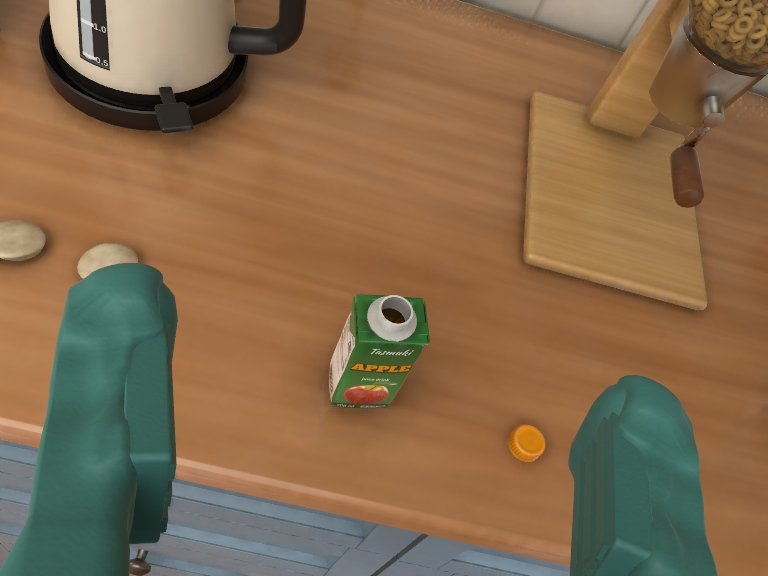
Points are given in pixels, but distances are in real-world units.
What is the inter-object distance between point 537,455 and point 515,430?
0.02m

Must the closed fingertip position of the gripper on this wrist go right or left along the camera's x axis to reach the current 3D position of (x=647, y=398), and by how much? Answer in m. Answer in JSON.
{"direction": "right", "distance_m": 0.043}

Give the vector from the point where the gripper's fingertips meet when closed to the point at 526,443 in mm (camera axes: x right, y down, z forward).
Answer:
(107, 103, 393)

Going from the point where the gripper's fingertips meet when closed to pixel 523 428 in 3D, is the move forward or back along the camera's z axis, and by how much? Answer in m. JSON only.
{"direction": "forward", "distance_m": 0.399}

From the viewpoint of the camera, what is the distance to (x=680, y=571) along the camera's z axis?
88mm

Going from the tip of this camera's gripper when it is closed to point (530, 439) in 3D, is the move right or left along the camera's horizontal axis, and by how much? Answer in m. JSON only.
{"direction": "right", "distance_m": 0.111}

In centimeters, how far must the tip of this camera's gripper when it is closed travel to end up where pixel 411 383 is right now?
41.4

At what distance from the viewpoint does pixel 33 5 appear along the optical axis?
25.51 inches

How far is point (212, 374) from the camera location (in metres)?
0.50

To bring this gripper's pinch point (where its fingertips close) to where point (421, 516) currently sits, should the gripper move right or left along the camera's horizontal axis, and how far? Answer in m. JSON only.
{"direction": "right", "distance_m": 0.026}

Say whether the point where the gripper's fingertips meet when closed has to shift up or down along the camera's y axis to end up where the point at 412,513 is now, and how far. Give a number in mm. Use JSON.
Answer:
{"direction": "down", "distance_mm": 143}

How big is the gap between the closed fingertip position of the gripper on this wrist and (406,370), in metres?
0.34

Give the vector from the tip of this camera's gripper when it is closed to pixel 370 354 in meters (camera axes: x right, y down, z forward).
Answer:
(-0.009, 0.027, 0.309)

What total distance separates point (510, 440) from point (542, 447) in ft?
0.08

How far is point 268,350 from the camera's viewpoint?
0.52 metres

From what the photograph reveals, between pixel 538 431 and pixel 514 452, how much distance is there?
0.03 meters

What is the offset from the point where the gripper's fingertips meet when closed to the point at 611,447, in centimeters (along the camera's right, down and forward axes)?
(3.5, 1.0, -1.5)

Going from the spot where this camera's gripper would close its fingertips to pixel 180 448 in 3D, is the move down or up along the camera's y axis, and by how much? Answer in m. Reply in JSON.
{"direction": "down", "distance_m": 0.094}

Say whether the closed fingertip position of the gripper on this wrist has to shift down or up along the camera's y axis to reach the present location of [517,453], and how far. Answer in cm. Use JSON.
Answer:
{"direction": "down", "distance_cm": 11.0}

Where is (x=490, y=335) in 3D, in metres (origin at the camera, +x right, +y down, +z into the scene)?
(0.089, 0.040, 0.572)
